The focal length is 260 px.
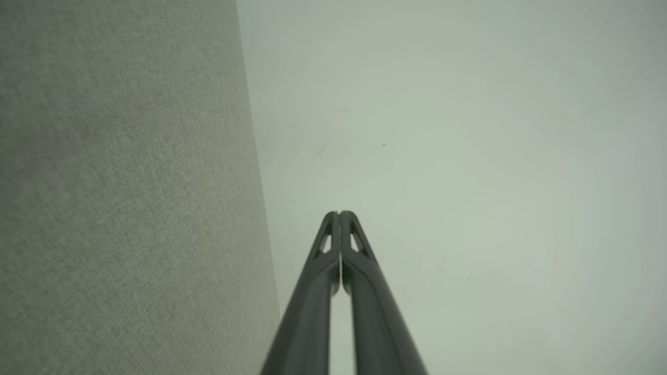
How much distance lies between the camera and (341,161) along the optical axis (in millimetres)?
684

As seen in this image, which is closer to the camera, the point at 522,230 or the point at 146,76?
the point at 146,76

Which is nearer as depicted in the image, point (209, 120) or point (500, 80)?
point (209, 120)

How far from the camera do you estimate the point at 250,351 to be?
1.084ft

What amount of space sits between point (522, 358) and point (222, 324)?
1.193 m

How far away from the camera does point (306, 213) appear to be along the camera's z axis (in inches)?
29.92

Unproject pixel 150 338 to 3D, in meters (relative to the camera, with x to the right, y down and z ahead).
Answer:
(-0.119, 0.091, 0.158)

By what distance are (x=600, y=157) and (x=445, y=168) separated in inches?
14.25

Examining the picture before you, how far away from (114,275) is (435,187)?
0.733 metres

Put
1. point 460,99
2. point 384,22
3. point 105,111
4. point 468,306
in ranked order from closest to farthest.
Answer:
point 105,111 < point 384,22 < point 460,99 < point 468,306

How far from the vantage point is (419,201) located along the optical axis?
75.5 centimetres

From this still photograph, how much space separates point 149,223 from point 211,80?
15.1cm

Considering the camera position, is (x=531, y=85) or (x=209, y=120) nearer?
(x=209, y=120)

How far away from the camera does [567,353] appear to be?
0.891m

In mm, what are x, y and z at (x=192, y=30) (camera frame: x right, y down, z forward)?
(-119, -140, 203)

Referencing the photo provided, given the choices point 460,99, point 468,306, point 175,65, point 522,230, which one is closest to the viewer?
point 175,65

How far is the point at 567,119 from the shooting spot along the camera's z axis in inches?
22.66

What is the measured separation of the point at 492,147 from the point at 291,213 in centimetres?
59.3

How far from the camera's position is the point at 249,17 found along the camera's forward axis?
1.725 ft

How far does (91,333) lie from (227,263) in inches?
5.77

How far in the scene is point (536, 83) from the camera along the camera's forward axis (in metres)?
0.595

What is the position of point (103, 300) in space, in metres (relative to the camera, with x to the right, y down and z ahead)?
(-0.121, 0.054, 0.126)

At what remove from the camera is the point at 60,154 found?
0.105 meters
